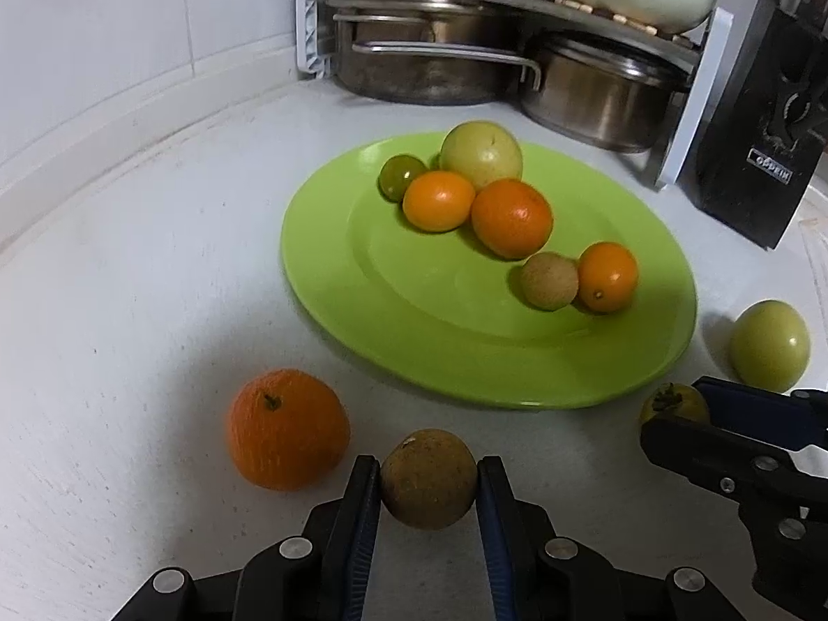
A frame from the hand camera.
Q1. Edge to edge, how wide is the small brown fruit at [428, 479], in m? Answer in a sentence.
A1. In reality, the small brown fruit at [428, 479] is 0.025 m wide.

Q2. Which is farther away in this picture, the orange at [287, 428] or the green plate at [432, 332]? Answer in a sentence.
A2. Of the orange at [287, 428] and the green plate at [432, 332], the one with the larger depth is the green plate.

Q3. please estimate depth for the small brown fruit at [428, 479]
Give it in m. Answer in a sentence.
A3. Relative to the camera, the small brown fruit at [428, 479] sits at a depth of 0.105 m.

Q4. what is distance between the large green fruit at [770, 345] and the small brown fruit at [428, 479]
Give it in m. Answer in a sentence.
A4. The 3D distance between the large green fruit at [770, 345] and the small brown fruit at [428, 479] comes to 0.179 m.

